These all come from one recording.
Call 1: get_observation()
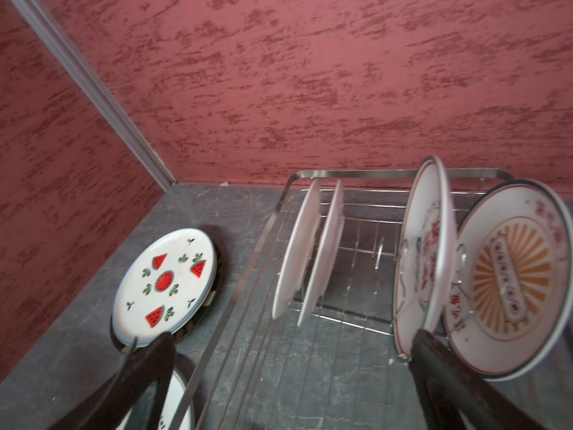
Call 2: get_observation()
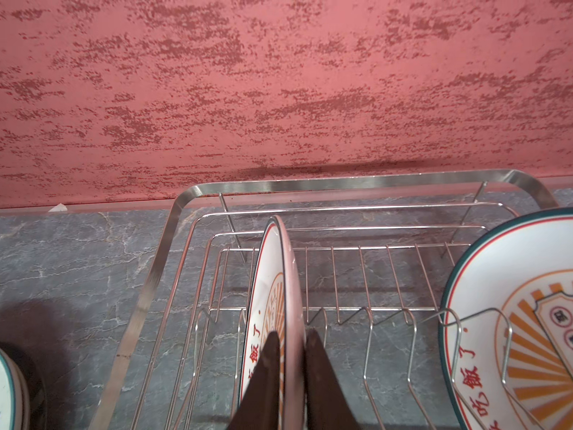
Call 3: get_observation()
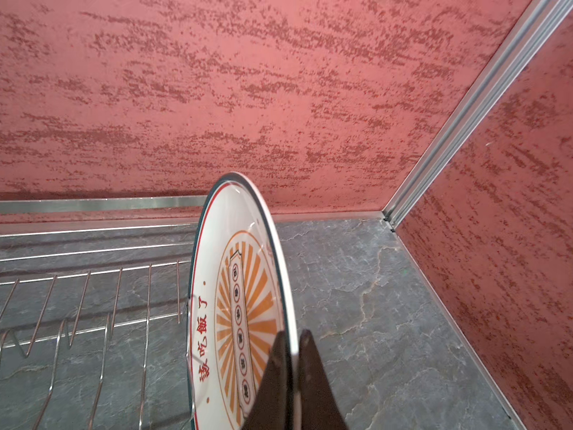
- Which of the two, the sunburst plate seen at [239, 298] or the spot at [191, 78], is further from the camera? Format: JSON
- {"result": "spot at [191, 78]"}
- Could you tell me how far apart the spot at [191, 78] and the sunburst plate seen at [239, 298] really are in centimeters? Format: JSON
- {"result_cm": 22.2}
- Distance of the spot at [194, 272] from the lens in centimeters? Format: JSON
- {"result_cm": 21.3}
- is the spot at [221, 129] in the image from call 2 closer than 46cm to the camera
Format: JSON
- {"result": true}
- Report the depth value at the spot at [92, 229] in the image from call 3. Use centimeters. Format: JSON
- {"result_cm": 33.0}
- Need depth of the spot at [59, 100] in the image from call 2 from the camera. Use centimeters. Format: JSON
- {"result_cm": 25.9}
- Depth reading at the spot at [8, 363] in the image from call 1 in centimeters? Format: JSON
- {"result_cm": 51.0}
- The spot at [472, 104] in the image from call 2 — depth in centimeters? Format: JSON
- {"result_cm": 25.1}
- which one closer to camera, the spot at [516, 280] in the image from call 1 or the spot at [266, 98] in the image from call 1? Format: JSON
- {"result": "spot at [516, 280] in the image from call 1"}
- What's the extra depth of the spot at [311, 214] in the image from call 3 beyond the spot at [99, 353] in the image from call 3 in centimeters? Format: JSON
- {"result_cm": 22.2}
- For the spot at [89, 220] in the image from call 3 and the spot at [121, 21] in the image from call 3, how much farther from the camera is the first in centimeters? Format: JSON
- {"result_cm": 12.9}
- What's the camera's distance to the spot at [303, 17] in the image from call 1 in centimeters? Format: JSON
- {"result_cm": 33.5}
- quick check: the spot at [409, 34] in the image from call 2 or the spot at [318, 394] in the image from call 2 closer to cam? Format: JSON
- {"result": "spot at [318, 394] in the image from call 2"}
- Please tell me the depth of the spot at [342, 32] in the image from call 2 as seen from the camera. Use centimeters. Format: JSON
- {"result_cm": 20.1}
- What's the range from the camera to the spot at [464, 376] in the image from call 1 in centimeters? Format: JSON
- {"result_cm": 7.2}
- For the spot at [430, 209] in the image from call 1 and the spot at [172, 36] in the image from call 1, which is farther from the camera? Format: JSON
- {"result": "spot at [172, 36] in the image from call 1"}
